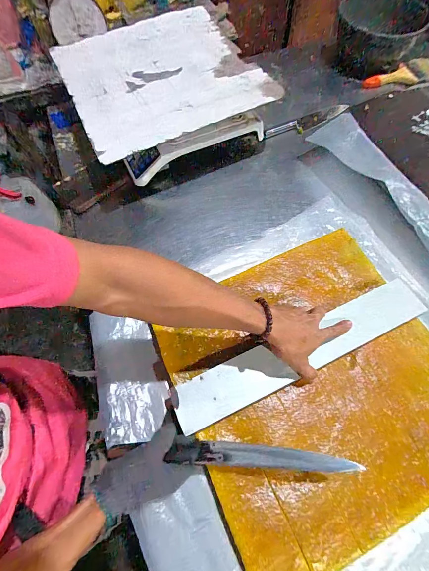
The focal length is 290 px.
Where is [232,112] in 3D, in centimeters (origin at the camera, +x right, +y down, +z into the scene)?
(3.7, -36.0, 59.8)

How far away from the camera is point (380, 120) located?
2.533 ft

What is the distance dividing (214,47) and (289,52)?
24.5 centimetres

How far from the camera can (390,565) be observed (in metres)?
0.382

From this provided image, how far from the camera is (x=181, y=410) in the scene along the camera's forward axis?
1.387ft

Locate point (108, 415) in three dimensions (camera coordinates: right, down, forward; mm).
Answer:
(-171, 209, 463)

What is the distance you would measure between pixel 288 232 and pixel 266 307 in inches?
11.67

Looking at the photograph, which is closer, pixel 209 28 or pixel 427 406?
pixel 427 406

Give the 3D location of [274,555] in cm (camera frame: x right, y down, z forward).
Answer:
(7.6, 34.2, 36.4)

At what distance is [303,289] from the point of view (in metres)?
0.532

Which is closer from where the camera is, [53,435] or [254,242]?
[53,435]

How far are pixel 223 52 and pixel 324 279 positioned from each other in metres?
0.637

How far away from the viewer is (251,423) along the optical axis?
1.417ft

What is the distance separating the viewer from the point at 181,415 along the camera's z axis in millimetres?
420

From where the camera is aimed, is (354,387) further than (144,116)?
No

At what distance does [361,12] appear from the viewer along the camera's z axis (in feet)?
2.477

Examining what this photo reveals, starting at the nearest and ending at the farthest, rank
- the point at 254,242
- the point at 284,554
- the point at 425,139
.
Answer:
the point at 284,554
the point at 254,242
the point at 425,139

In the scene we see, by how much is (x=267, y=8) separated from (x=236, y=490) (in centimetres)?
99.8

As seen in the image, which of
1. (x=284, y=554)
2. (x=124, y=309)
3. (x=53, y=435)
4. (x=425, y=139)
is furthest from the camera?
(x=425, y=139)

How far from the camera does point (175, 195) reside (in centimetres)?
69.0

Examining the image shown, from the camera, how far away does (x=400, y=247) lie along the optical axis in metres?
0.564

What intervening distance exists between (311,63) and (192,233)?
26.67 inches

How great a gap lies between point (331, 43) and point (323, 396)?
95.3cm
